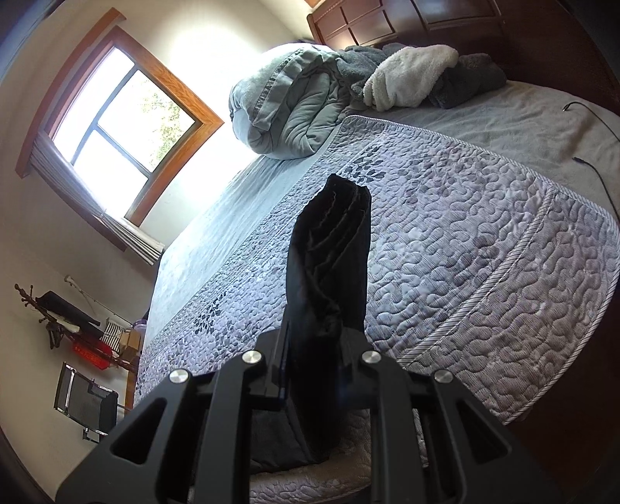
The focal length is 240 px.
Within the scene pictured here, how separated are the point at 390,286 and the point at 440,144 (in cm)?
35.0

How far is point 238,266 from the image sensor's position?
749 millimetres

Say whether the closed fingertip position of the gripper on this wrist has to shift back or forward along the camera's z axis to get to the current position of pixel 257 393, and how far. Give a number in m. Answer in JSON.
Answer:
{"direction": "back", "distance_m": 0.065}

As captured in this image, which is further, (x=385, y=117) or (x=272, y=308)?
(x=385, y=117)

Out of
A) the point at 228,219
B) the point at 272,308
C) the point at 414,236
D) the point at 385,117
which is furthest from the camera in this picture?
the point at 228,219

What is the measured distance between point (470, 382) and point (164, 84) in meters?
2.467

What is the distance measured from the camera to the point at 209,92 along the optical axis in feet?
5.186

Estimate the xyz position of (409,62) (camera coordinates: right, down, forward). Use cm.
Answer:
(27.2, -53.0, 45.8)

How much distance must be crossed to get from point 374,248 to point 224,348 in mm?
423

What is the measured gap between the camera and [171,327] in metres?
0.867

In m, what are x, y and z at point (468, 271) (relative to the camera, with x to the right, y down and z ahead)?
(0.215, 0.025, 0.274)

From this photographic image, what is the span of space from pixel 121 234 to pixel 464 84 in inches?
102.86

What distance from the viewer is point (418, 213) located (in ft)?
1.241

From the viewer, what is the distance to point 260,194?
3.285ft

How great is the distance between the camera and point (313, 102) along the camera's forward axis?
0.826 m

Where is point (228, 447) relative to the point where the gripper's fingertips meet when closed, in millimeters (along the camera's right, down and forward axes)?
(-20, 9, -90)

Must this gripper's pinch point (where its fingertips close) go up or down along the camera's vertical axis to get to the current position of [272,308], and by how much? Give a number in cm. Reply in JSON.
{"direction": "down", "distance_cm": 8.0}

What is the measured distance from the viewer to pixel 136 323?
226.9cm

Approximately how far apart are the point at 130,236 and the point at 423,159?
7.825ft

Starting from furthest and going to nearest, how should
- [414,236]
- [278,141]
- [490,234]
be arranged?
1. [278,141]
2. [414,236]
3. [490,234]

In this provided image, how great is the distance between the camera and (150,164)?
1786 mm

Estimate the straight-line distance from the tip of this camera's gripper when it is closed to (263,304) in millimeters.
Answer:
414

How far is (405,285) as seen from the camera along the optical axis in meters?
0.324

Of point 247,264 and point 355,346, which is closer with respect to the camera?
point 355,346

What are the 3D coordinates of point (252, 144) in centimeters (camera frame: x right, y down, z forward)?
(-24.6, -45.2, 89.6)

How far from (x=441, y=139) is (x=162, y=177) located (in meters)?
2.203

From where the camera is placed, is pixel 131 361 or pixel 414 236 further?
pixel 131 361
